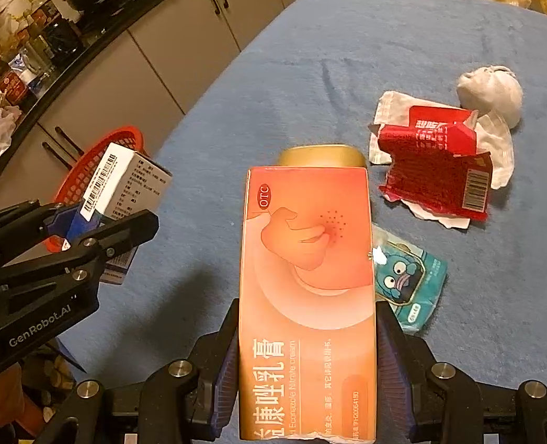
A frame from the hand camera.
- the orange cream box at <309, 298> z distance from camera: 104mm.
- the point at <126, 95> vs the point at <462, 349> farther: The point at <126, 95>.
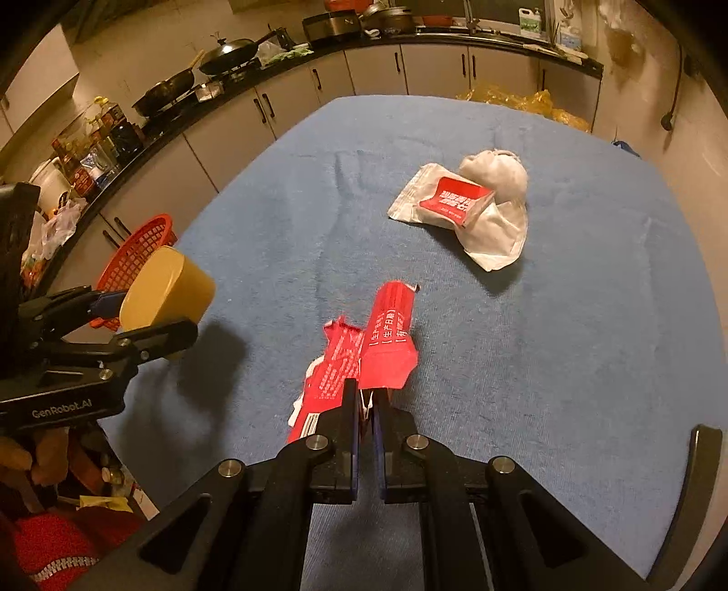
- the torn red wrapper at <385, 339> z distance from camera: 131mm.
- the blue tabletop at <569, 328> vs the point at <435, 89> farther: The point at <435, 89>.
